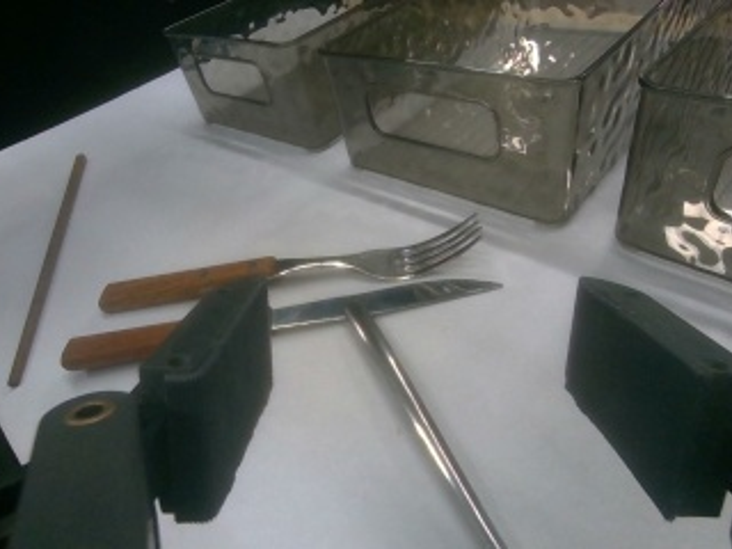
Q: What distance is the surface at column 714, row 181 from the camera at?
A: ~7.1 inches.
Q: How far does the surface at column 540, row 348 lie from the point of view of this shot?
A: ~7.9 inches.
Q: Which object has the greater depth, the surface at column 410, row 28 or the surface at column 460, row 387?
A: The surface at column 410, row 28.
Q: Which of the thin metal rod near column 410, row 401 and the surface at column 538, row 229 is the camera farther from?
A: The surface at column 538, row 229.
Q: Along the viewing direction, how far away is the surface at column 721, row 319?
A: ~7.6 inches.
